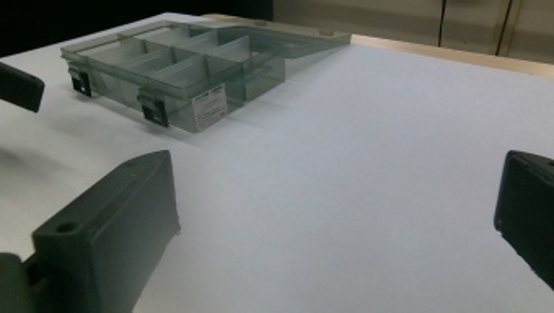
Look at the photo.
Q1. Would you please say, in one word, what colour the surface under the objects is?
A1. White

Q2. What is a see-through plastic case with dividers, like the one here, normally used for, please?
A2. Sorting and storing small items

Q3. Please report the distance between the lens and the white label at (211, 105). Answer in a sentence.
A3. As far as I can tell, the white label at (211, 105) is 291 mm from the camera.

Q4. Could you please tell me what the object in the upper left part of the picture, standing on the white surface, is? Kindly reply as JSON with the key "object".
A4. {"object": "clear plastic compartment box"}

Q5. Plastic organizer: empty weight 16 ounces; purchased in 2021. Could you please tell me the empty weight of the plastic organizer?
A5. The plastic organizer weighs 16 ounces when empty.

